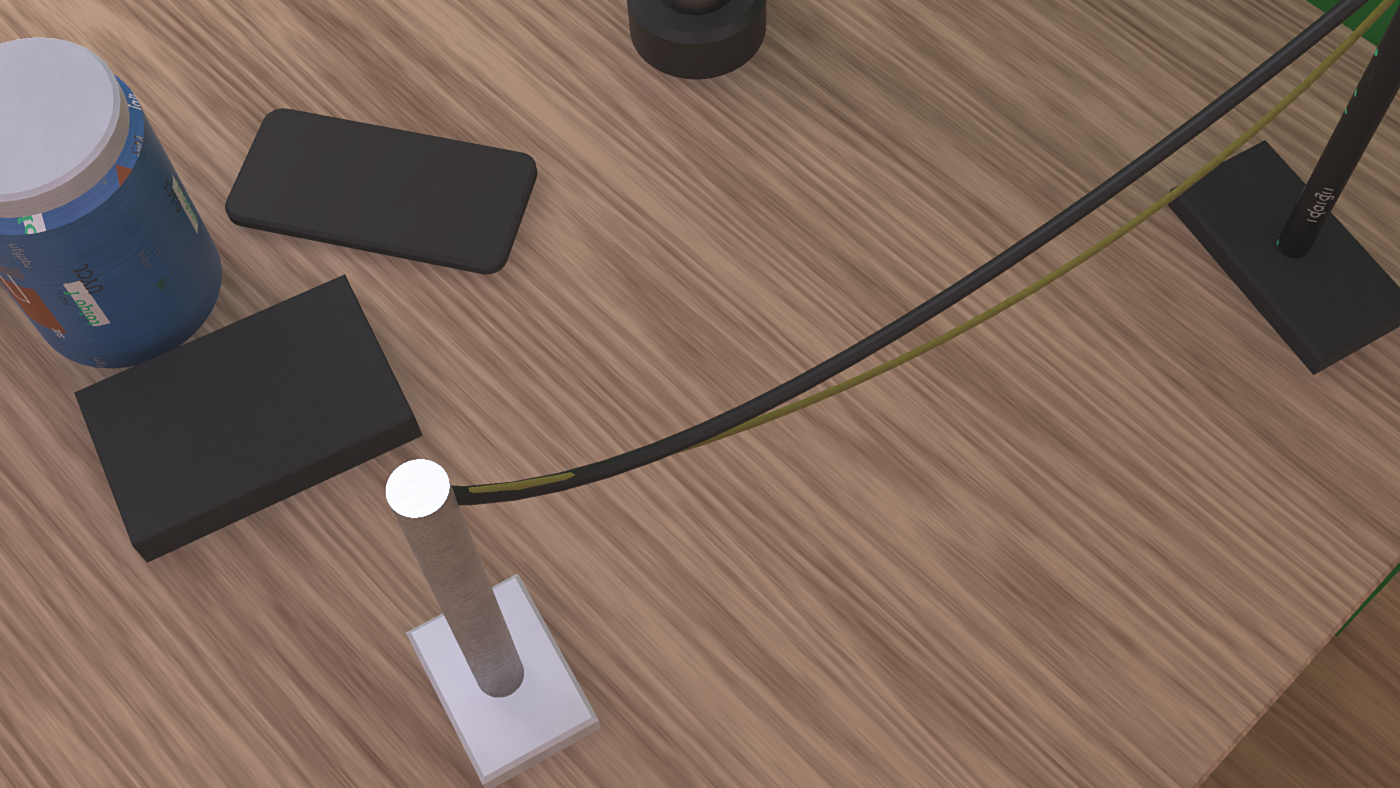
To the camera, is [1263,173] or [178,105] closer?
[1263,173]

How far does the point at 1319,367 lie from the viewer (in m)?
0.725

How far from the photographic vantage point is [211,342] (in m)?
0.735

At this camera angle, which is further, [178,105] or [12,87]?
[178,105]

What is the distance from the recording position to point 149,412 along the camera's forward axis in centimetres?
71.9

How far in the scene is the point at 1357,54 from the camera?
816mm

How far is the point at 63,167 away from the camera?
63.8cm

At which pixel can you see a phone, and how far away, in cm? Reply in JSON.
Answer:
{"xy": [383, 190], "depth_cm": 78.5}

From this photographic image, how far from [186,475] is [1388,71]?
0.518m

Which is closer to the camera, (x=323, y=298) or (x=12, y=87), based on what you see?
(x=12, y=87)

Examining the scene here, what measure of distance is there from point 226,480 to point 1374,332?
0.510m

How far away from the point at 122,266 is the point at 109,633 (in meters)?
0.156

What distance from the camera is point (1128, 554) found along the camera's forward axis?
696 millimetres

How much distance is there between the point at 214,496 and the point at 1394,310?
527mm

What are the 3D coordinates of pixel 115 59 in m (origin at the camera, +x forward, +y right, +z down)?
(0.838, -0.301, -0.172)

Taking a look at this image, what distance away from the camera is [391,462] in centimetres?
72.6

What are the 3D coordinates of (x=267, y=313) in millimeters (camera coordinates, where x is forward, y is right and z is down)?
(741, -197, -37)

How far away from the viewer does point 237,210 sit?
78.2cm
